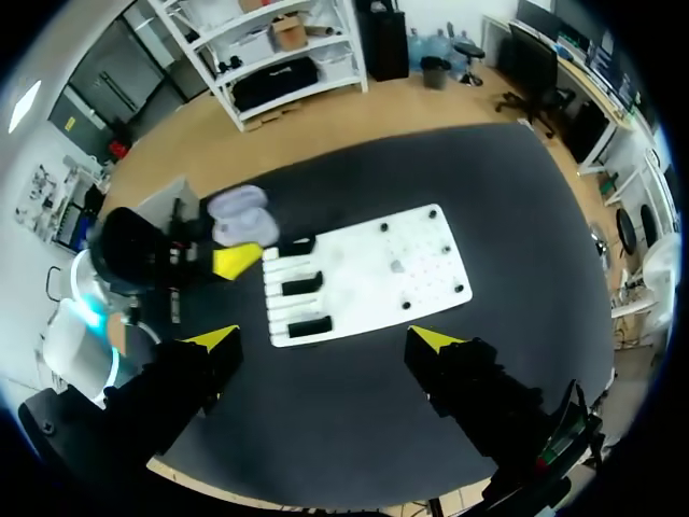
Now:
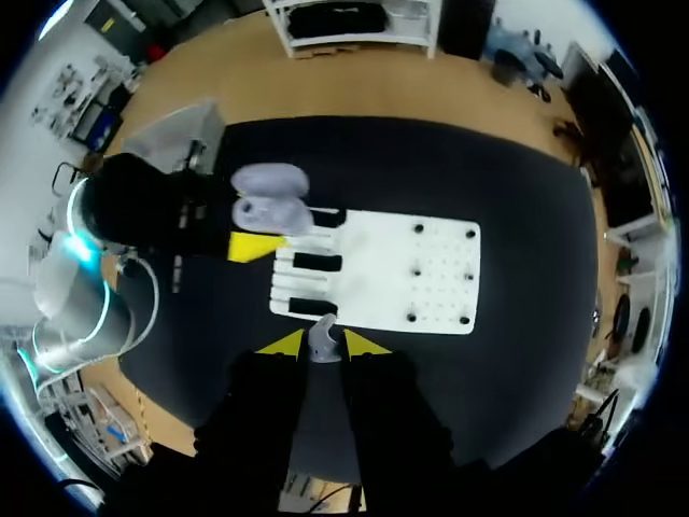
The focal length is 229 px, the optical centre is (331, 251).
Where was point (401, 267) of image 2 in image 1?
[380, 265]
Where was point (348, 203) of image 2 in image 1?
[316, 229]
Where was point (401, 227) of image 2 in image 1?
[368, 232]
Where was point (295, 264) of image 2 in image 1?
[284, 294]
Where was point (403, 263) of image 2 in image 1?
[380, 261]
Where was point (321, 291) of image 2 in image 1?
[314, 311]
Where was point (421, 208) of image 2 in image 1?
[382, 210]
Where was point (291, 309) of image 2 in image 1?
[291, 335]
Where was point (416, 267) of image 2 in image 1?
[393, 260]
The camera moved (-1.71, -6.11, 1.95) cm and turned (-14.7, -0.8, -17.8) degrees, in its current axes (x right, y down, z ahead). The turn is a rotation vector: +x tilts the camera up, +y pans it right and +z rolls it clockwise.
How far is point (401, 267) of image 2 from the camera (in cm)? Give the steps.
In image 1: (380, 265)
Lens distortion: small
With the camera's turn undone = (380, 265) rotated by (14.7, 0.8, 17.8) degrees = (386, 222)
Parallax in y = 222 - 267 = -45 px
Pixels from centre = 222 - 251 = -29 px
Depth = (focal length * move down - pixels from centre * move ahead) / parallax = (229 * (-6.11) - (-29) * 1.95) / (-45) = (-1399.19 - (-56.55)) / (-45) = -1342.64 / (-45) = 29.8 cm
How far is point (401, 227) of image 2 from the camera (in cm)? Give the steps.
In image 1: (368, 232)
Lens distortion: small
With the camera's turn undone = (368, 232) rotated by (14.7, 0.8, 17.8) degrees = (387, 185)
Parallax in y = 185 - 227 = -42 px
Pixels from centre = 185 - 251 = -66 px
Depth = (focal length * move down - pixels from centre * move ahead) / parallax = (229 * (-6.11) - (-66) * 1.95) / (-42) = (-1399.19 - (-128.7)) / (-42) = -1270.49 / (-42) = 30.2 cm
